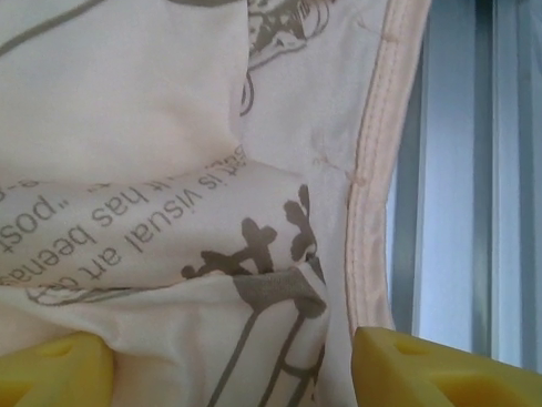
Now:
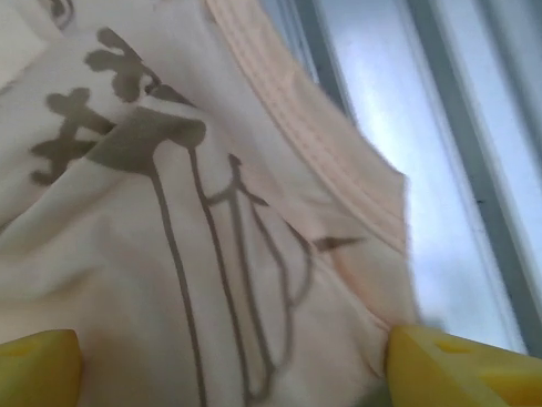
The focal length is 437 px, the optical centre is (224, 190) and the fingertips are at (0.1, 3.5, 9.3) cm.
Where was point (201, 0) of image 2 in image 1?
[349, 182]
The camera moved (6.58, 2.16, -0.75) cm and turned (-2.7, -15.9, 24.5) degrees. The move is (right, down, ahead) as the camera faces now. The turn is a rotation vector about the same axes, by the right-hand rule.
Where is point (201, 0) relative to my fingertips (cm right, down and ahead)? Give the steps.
In image 1: (349, 182)
Lens distortion: small
Without the rotation = (349, 182) rotated by (2.7, 15.9, -24.5) degrees = (470, 74)
Shift in x = 470 - 201 = 269 px
Pixels from centre = 470 - 224 = 246 px
Depth = (focal length * move right - pixels from centre * move ahead) / shift = (437 * 6.58 - 246 * (-0.75)) / 269 = (2875.46 - (-184.5)) / 269 = 3059.96 / 269 = 11.4 cm
Right of the camera = (x - centre x) * depth / focal length = (201 - 224) * 11.4 / 437 = -0.6 cm
Down from the camera = (y - centre y) * depth / focal length = (0 - 190) * 11.4 / 437 = -5.0 cm
Offset = (right, down, depth) - fingertips = (-0.6, -5.0, 11.4) - (0.1, 3.5, 9.3) = (-0.7, -8.5, 2.1) cm
Would the fingertips close on that exact spot? no
